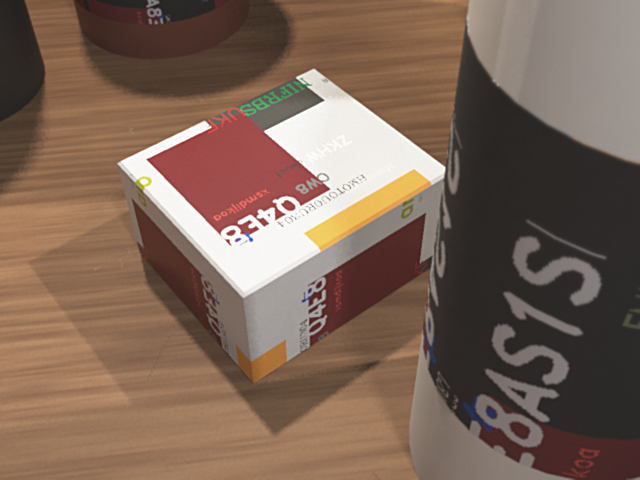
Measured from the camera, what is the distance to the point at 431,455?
0.590 ft

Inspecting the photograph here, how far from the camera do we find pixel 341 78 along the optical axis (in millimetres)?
299

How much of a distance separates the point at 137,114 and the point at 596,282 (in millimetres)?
206

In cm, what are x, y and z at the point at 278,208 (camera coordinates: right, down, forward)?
(-1.0, -0.8, 20.3)

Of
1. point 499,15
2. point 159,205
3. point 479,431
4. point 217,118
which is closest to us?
point 499,15

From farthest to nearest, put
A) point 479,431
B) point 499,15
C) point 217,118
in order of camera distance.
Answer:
point 217,118 → point 479,431 → point 499,15

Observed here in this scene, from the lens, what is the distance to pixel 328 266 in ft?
0.658

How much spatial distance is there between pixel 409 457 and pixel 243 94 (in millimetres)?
149

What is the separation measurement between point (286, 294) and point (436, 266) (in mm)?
55

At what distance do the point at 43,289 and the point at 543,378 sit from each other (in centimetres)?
15.2

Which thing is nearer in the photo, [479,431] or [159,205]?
[479,431]

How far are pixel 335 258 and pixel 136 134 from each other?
0.109 meters

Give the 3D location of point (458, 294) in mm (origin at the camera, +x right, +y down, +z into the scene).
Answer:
(23, 9, 140)

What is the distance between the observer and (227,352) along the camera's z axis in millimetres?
217

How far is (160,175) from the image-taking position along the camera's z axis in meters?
0.211

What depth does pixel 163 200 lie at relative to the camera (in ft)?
0.673

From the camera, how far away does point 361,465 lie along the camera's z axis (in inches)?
7.73

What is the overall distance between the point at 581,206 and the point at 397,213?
10.2 centimetres

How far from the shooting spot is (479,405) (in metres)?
0.150

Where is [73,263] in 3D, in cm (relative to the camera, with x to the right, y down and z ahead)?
(-7.1, 0.7, 24.0)

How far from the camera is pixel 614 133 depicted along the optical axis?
0.096 m

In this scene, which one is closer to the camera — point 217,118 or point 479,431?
point 479,431
